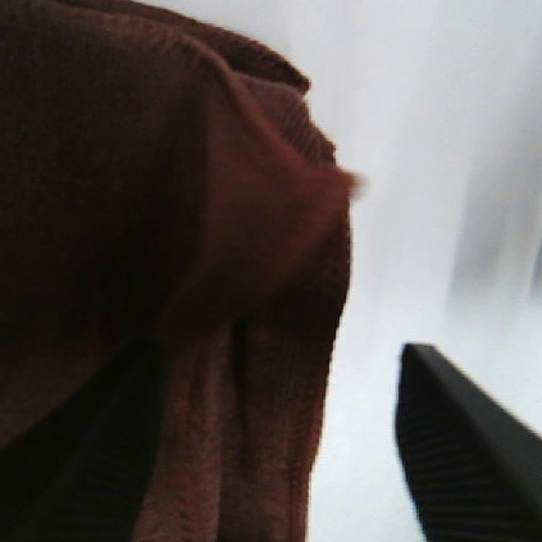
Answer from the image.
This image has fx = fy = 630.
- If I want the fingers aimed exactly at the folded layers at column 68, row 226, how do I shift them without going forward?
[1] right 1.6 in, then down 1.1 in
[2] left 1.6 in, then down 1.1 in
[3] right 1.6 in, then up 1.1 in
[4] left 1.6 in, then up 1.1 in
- 4
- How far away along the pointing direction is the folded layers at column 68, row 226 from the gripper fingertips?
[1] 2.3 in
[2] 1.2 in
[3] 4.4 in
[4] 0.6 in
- 4
